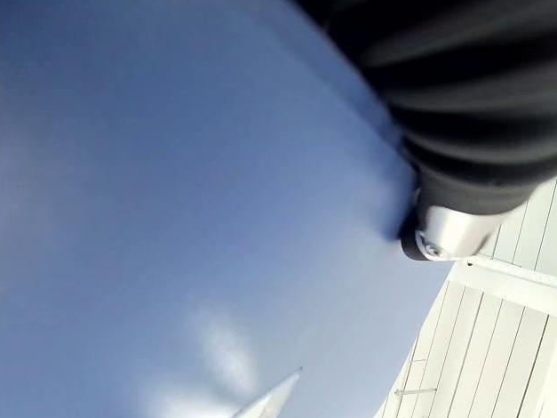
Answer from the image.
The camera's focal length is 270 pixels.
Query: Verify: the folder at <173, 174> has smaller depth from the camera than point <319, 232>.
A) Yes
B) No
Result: A)
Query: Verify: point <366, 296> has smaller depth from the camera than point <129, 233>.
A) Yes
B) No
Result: B)
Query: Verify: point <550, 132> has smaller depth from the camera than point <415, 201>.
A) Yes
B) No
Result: A)
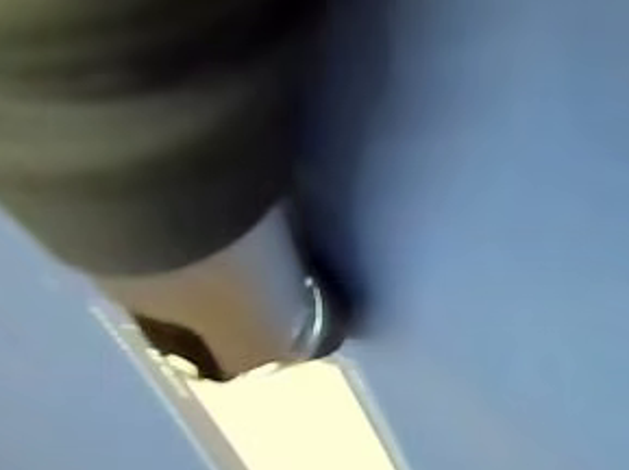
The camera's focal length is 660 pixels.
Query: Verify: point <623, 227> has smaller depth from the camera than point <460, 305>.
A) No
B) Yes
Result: B)
